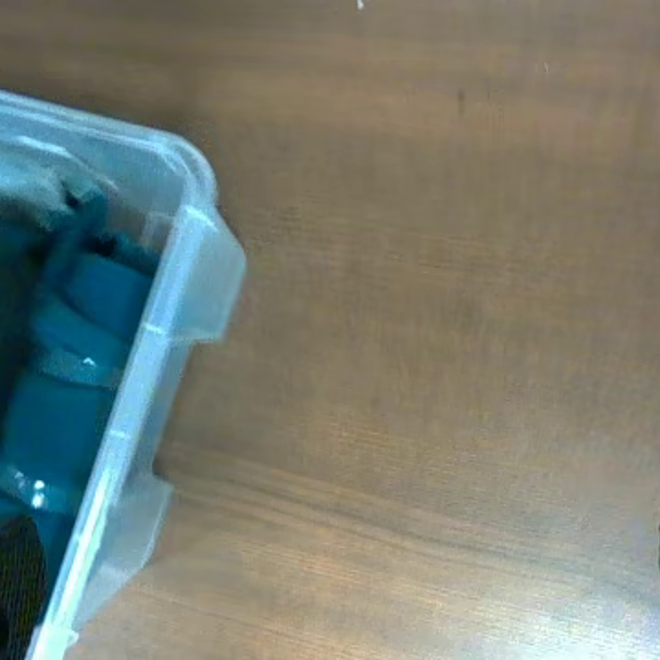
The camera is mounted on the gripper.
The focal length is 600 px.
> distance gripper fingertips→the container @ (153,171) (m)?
0.264m
